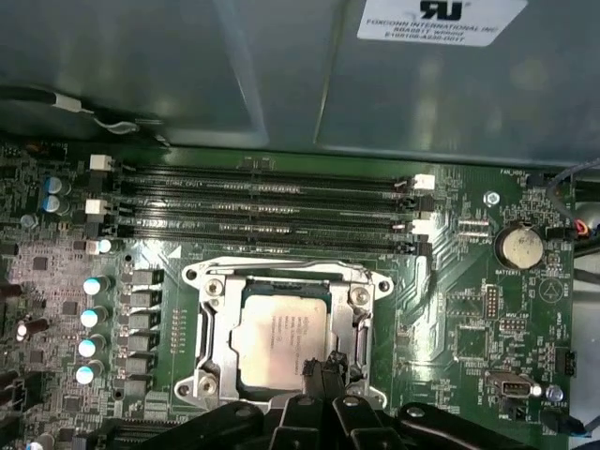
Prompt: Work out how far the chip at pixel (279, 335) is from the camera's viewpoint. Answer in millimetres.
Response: roughly 175 millimetres

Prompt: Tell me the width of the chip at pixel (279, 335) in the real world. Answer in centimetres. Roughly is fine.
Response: roughly 4 centimetres

